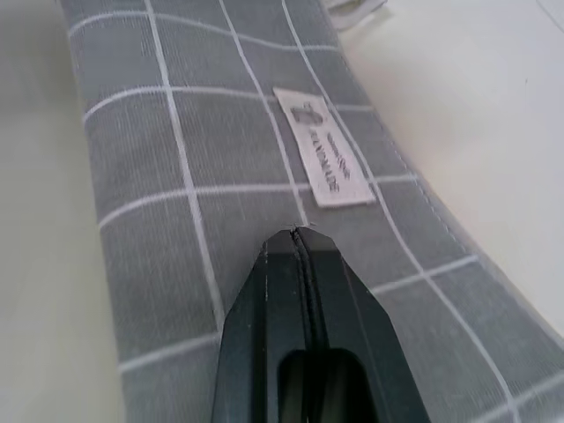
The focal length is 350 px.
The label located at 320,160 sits 12 centimeters from the camera.
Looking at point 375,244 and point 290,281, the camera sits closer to point 290,281.
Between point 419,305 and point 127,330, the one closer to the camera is point 127,330.
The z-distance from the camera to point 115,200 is 9 centimeters.
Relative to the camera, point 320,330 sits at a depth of 6 centimeters.
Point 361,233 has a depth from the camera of 11 centimeters.
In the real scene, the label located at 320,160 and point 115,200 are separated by 7 centimeters, point to point.
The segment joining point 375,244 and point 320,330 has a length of 6 centimeters.
